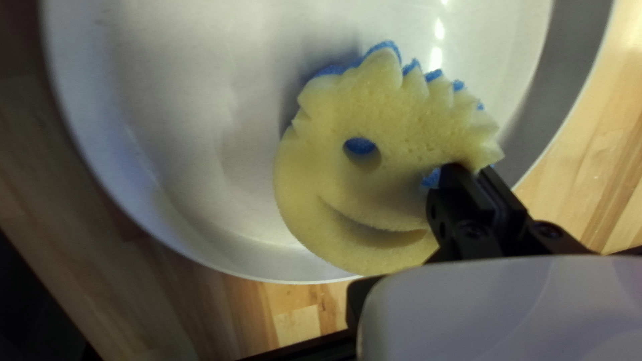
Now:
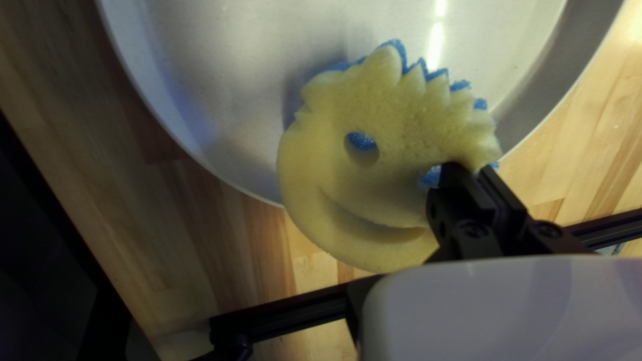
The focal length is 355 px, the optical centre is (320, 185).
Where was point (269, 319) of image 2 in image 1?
out of view
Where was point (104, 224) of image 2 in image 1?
[82, 296]
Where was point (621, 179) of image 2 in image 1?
[606, 224]
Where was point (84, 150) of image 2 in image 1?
[58, 233]
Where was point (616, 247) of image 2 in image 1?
hidden
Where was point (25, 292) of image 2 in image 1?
[14, 346]
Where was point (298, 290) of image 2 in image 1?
[280, 343]
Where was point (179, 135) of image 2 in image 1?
[147, 223]
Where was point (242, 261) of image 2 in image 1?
[223, 320]
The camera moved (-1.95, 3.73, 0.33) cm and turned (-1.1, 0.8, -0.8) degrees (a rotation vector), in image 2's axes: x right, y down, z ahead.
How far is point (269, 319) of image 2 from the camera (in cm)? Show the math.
Match in image 1: out of view, so can't triangulate
Depth by eye ≈ 28.2 cm
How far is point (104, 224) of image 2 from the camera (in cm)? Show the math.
Match in image 1: (82, 296)
Lens distortion: small
With the camera's turn undone = (82, 296) rotated by (1.1, -0.8, 0.8) degrees = (75, 286)
Parallax in y = 286 - 224 = 62 px
Pixels from centre = 286 - 185 = 101 px
Depth = (focal length × move down - pixels from centre × move ahead) / parallax = (355 × 3.73 - 101 × 0.33) / 62 = (1324.15 - 33.33) / 62 = 1290.82 / 62 = 20.8 cm
